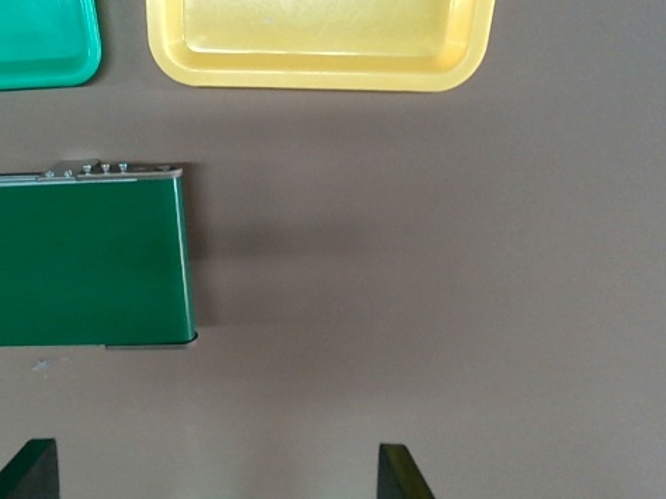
Q: Based on the wrist camera image, which vertical direction must the end effector shift to point directly at the yellow tray at column 319, row 3? -> up
The gripper needs to line up with the yellow tray at column 319, row 3; what side-to-side move does that take? (in cm) A rough figure will do. Write numbers in words. -> six centimetres right
How far should the end effector advance along its axis to be level with the yellow tray at column 319, row 3? (in cm) A rough figure will do. Write numbers in words. -> thirty centimetres
